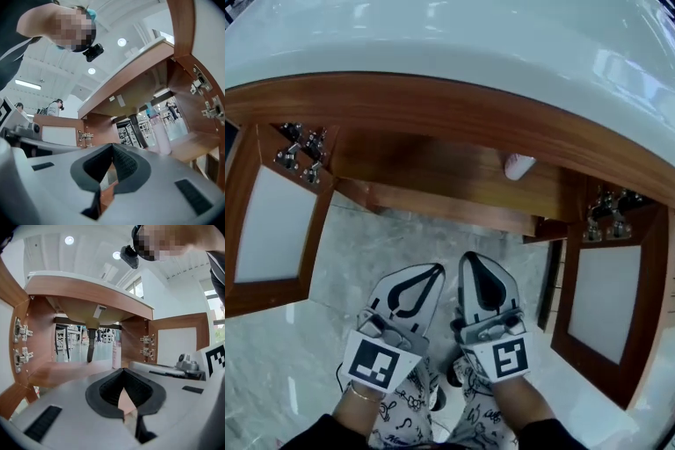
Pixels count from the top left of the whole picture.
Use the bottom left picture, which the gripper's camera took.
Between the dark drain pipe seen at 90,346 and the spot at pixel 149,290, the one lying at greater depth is the spot at pixel 149,290.
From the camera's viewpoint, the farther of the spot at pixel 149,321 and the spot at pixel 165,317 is the spot at pixel 165,317.
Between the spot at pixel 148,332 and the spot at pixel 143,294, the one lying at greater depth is the spot at pixel 143,294.
